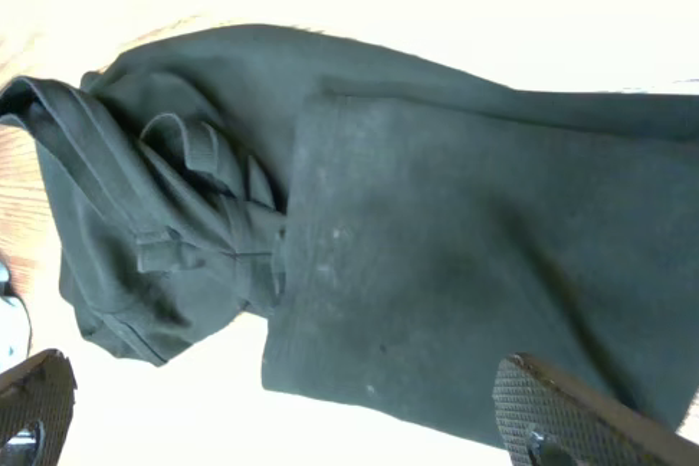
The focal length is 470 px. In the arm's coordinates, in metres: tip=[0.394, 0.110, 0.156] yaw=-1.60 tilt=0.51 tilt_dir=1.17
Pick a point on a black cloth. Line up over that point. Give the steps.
Black cloth: at (452, 220)
Where the gripper would land: (428, 211)
Gap right in the image: about 0.011 m
Gap up in the image: about -0.004 m
Image right, in the arm's axes = (cos(yaw), sin(yaw)) = (cos(-1.60), sin(-1.60)) = (-0.029, -1.000)
Image up, in the arm's axes = (-sin(yaw), cos(yaw)) = (1.000, -0.029)
Move = gap right * image right + gap up * image up = 0.011 * (-0.029, -1.000) + (-0.004) * (1.000, -0.029) = (-0.004, -0.011) m
New position = tip + move = (0.394, 0.110) + (-0.004, -0.011) = (0.390, 0.099) m
Length of the move = sqrt((-0.004)^2 + (-0.011)^2) = 0.012 m
Lined up before the move (within 0.02 m)? 0.012 < 0.02, so yes
